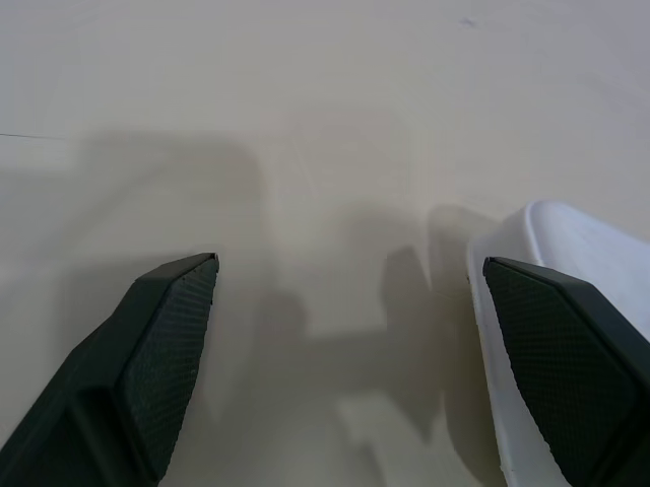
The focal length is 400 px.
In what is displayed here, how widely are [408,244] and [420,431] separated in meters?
0.055

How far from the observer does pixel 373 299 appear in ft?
0.377

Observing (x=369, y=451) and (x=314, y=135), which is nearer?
(x=369, y=451)

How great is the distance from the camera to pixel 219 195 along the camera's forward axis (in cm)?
11.5

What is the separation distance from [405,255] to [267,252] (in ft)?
0.143

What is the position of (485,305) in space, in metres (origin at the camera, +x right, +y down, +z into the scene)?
(0.041, 0.016, 0.103)

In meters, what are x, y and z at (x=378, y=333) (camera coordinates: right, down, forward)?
(0.015, 0.024, 0.110)

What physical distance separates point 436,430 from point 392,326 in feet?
0.094

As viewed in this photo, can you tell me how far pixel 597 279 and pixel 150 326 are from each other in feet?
0.372

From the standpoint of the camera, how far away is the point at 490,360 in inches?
3.82

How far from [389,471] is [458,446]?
0.020m

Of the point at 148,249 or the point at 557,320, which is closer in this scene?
the point at 557,320

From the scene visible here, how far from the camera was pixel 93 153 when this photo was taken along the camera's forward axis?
10.8 centimetres

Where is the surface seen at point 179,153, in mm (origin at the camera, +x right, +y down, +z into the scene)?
(-42, -27, 116)

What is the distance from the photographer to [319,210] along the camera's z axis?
4.84 inches

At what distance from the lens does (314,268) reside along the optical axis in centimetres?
11.4

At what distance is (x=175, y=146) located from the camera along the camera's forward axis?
117mm

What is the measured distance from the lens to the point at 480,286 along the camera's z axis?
0.105 meters

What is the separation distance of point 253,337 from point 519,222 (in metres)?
0.076

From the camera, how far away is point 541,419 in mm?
76

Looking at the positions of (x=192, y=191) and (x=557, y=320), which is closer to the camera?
(x=557, y=320)
